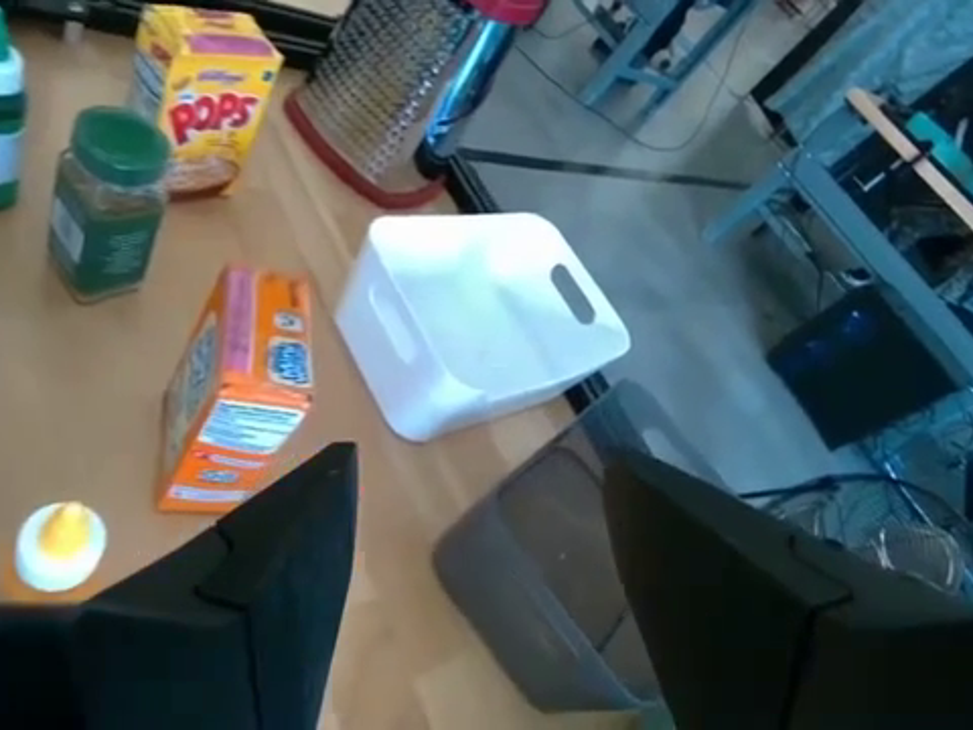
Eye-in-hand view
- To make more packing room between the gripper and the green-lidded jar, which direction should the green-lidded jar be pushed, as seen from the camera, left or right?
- left
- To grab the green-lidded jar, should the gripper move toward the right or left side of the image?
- left
